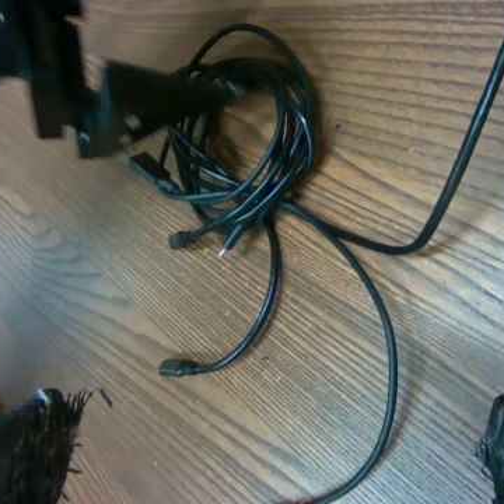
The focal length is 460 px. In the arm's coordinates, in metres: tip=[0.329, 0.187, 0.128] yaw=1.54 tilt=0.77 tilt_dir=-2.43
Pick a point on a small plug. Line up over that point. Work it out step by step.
Small plug: at (174, 366)
Where the gripper would land: (452, 355)
Error right in the picture ≈ -0.185 m
Error up in the picture ≈ -0.020 m
Picture right, in the arm's axes = (cos(yaw), sin(yaw)) = (cos(1.54), sin(1.54)) = (0.031, 1.000)
Picture up, in the arm's axes = (-sin(yaw), cos(yaw)) = (-1.000, 0.031)
Move = error right × picture right + error up × picture up = -0.185 × (0.031, 1.000) + (-0.020) × (-1.000, 0.031) = (0.014, -0.186) m
Goal = tip + move = (0.329, 0.187) + (0.014, -0.186) = (0.343, 0.001) m
Distance to move = √(0.014² + (-0.186)²) = 0.187 m
Lined up before moving (within 0.02 m)? 0.187 ≥ 0.02, so no
